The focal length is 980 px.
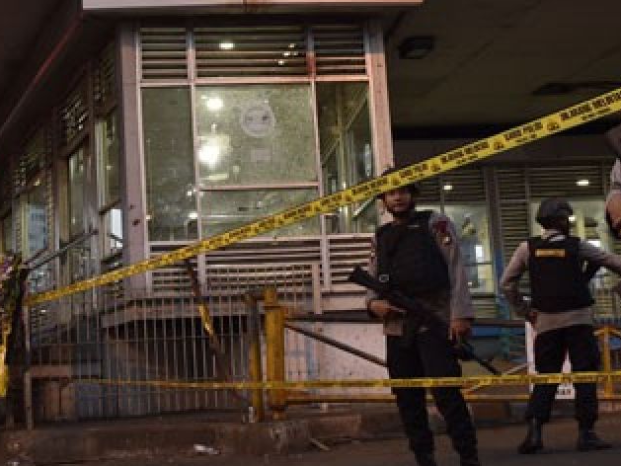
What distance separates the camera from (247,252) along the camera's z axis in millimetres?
11139

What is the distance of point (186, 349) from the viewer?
31.7 ft

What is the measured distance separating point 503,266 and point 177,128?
31.4 ft

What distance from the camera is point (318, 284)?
1054 centimetres

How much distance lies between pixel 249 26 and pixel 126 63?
5.08 feet

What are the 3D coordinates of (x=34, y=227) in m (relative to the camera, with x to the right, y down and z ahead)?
(-4.93, -0.10, 17.28)

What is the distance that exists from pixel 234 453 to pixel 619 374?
328 cm

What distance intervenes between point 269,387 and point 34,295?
3.03 metres

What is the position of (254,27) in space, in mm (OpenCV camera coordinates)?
(-683, -2489, 11805)

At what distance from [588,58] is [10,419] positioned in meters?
10.7

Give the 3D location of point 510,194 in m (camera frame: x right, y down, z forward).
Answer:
(4.01, -0.76, 19.74)

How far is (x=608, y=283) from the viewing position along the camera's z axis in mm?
15804

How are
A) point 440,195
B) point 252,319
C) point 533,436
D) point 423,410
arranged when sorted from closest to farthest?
point 423,410, point 533,436, point 252,319, point 440,195

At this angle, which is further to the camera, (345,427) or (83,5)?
(83,5)

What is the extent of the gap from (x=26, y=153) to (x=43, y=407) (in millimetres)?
8947

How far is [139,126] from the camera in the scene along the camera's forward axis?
11.4m

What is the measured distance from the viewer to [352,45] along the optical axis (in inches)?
475

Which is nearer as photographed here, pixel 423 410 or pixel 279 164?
pixel 423 410

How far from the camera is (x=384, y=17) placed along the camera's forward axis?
12222 mm

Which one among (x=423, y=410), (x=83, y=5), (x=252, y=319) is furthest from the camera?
(x=83, y=5)

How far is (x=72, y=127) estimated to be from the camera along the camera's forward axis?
1453 centimetres

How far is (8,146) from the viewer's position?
17960 mm

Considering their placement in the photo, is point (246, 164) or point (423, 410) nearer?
point (423, 410)
